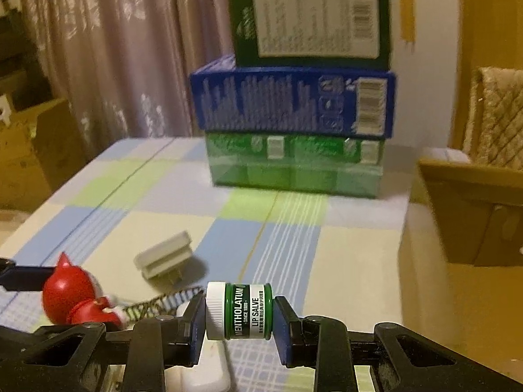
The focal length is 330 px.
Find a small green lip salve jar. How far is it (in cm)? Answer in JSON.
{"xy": [238, 310], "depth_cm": 13.1}
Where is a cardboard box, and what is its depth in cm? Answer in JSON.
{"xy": [30, 156], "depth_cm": 101.7}
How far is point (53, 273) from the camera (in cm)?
20.8
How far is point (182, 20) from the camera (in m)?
1.227
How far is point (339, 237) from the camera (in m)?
0.406
